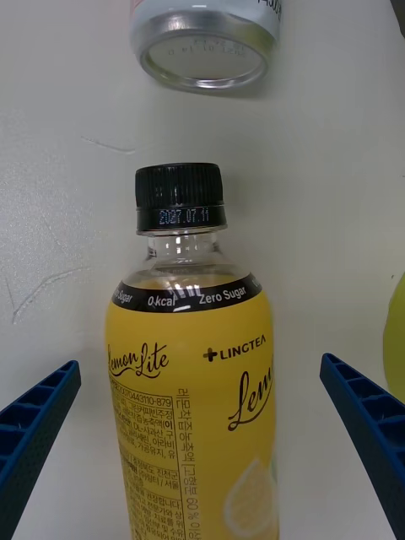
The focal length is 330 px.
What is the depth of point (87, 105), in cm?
13.3
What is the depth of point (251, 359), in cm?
10.3
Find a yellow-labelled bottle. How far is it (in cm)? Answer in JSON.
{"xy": [192, 396], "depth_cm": 9.8}
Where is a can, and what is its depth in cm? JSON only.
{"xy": [205, 46], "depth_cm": 10.5}
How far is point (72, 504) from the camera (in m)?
0.162
